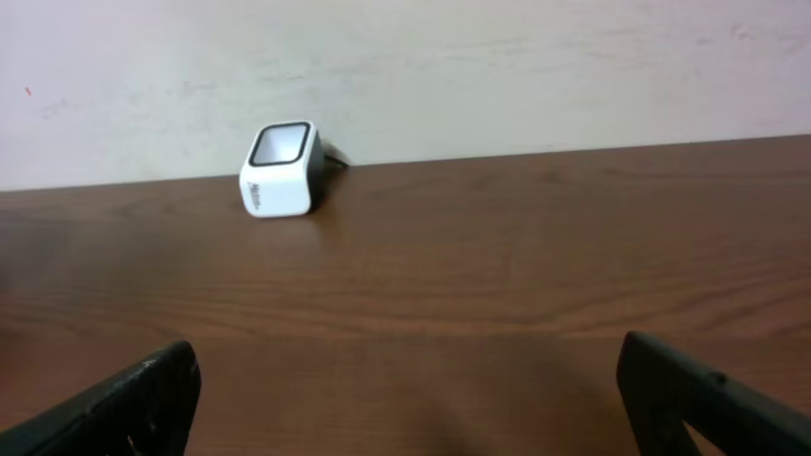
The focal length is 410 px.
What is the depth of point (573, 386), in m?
0.26
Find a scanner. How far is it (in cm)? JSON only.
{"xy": [281, 167], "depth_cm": 48.4}
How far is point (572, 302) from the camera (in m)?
0.32
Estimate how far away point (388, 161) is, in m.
0.61
